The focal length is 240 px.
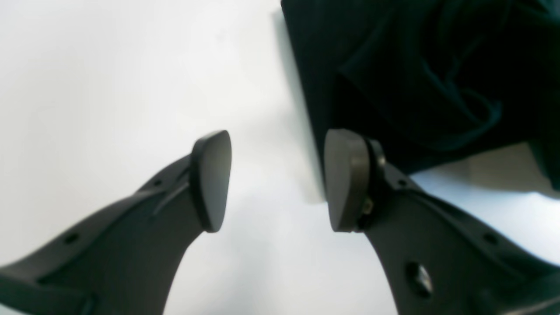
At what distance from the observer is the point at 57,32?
0.221 metres

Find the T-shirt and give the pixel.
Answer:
(415, 65)

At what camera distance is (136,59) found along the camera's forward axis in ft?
0.686

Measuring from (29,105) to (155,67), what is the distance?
114 millimetres

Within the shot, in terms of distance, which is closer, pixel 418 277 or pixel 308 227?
pixel 418 277

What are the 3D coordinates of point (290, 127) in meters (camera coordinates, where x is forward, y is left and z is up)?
(0.187, -0.004, 0.026)

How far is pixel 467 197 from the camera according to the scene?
0.548 feet

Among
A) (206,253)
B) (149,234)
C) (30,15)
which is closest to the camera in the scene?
(149,234)

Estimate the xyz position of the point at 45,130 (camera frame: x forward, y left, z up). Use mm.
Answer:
(196, 200, 25)

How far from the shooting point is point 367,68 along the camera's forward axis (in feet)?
0.584

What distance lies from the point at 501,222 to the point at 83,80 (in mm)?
348

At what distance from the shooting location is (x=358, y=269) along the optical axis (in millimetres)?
160

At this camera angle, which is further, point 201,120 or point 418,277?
point 201,120

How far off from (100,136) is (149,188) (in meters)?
0.161

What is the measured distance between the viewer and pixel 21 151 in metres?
0.192

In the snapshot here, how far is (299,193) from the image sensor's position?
174mm

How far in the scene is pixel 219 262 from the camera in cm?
16.4

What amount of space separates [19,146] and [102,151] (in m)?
0.074
